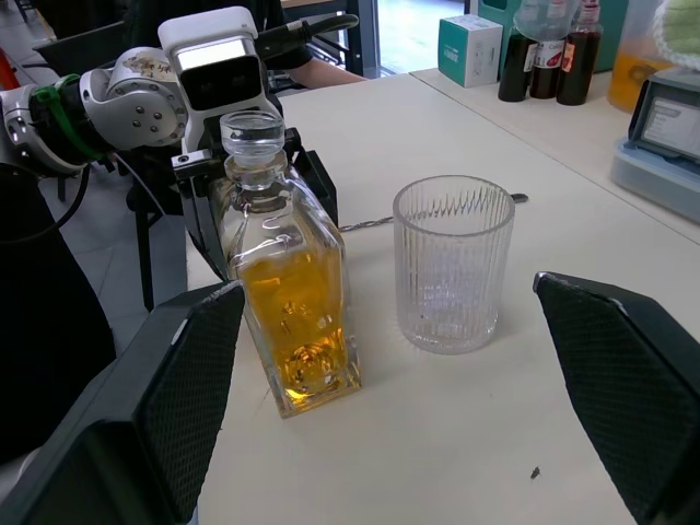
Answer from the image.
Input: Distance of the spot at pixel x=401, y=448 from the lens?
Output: 9.1 in.
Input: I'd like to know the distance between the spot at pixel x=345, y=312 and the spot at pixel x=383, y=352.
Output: 2.8 in.
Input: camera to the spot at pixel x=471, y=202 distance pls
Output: 10.6 in.
